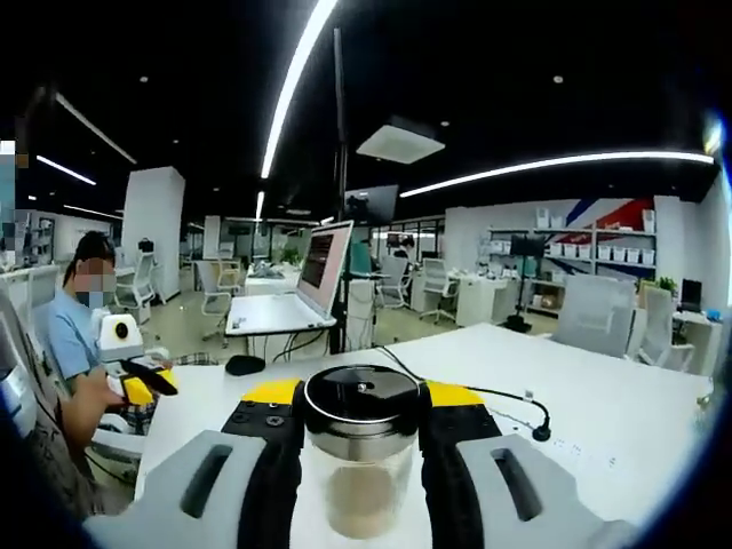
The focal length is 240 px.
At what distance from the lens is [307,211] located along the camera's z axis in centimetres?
529.7

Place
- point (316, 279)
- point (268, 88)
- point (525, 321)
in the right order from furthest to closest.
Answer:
point (525, 321) > point (268, 88) > point (316, 279)

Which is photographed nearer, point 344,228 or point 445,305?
point 344,228

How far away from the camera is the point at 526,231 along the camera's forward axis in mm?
4162

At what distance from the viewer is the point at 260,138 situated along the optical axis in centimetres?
299.3

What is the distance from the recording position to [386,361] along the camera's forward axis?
0.63 m

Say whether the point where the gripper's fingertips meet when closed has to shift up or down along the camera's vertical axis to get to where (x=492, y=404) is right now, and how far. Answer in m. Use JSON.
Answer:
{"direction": "down", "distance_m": 0.217}

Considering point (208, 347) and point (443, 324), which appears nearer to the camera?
point (208, 347)

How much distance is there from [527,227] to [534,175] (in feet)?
3.71

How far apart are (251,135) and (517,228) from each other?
5.24m

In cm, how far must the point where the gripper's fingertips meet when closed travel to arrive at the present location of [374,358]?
55.1

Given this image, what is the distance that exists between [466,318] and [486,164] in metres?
2.65

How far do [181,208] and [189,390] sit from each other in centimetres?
533.0

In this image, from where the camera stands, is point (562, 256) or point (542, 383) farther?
point (562, 256)

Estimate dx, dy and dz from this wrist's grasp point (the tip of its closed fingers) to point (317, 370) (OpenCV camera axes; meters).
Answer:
(-0.125, 0.183, 0.427)

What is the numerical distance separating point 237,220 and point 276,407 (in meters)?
5.76

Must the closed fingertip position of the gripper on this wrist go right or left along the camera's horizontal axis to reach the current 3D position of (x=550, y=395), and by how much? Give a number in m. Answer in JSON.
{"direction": "right", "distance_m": 0.424}

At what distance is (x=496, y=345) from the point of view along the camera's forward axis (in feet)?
2.39

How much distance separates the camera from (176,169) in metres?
3.43

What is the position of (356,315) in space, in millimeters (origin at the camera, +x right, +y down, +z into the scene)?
(-62, 369, 2108)

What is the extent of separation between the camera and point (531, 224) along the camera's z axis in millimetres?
4097

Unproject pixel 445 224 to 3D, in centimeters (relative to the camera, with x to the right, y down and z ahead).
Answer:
(191.7, -113.4, 533.4)

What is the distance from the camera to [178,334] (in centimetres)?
221.3

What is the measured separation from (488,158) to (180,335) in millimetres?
5129

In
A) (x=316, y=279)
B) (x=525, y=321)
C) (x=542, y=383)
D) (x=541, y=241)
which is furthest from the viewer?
(x=525, y=321)

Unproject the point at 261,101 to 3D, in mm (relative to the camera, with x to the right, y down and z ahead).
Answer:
(-1201, -2029, 2120)

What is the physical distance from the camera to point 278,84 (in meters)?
1.86
